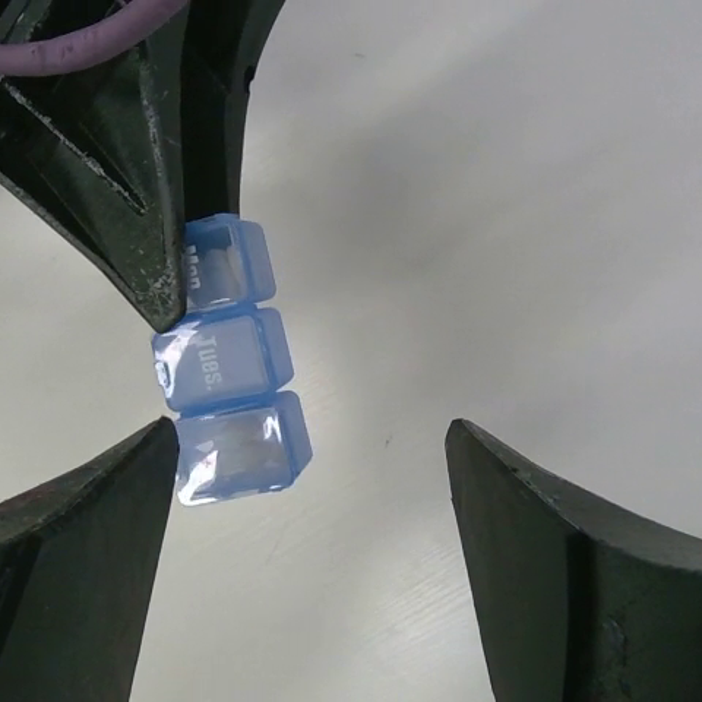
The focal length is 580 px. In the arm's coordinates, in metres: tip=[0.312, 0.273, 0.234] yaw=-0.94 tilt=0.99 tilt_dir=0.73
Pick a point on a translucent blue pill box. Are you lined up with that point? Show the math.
Translucent blue pill box: at (250, 449)
Spot straight below the gripper: (364, 426)
Offset right in the picture ≈ -0.023 m
Offset up in the picture ≈ -0.006 m
Picture right, in the arm's axes = (cos(yaw), sin(yaw)) = (cos(-0.94), sin(-0.94)) = (0.590, -0.808)
Picture up, in the arm's axes = (-sin(yaw), cos(yaw)) = (0.808, 0.590)
Move = offset right · picture right + offset up · picture up = -0.023 · (0.590, -0.808) + (-0.006) · (0.808, 0.590) = (-0.018, 0.015) m
Target = tip + move = (0.312, 0.273) + (-0.018, 0.015) = (0.294, 0.288) m
Length of the move = √((-0.018)² + 0.015²) = 0.023 m
Lined up (within 0.02 m)? 0.023 ≥ 0.02, so no
